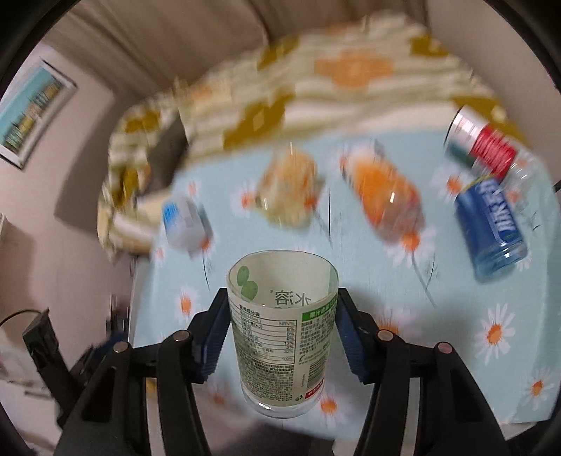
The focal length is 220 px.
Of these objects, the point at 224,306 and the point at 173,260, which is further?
the point at 173,260

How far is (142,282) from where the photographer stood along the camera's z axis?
1.138 feet

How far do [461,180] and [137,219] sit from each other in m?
1.101

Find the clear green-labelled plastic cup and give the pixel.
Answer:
[283,316]

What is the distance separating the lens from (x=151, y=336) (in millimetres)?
321

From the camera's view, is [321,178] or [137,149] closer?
[321,178]

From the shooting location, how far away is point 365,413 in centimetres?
16.0

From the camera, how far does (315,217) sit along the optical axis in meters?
0.258

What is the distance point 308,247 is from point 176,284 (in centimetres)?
23.2

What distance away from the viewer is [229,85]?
84.0 centimetres

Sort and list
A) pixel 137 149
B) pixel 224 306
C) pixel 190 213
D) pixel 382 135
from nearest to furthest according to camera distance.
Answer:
pixel 224 306
pixel 382 135
pixel 190 213
pixel 137 149

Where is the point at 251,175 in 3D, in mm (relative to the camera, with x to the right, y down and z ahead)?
(-46, -99, 326)

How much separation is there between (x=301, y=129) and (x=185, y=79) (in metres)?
1.401

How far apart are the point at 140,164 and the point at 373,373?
1235mm

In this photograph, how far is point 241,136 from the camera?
0.661 m

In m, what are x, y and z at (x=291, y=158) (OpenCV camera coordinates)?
(0.011, -0.090, 0.230)

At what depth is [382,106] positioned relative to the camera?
1.341 feet

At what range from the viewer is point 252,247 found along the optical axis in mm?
284
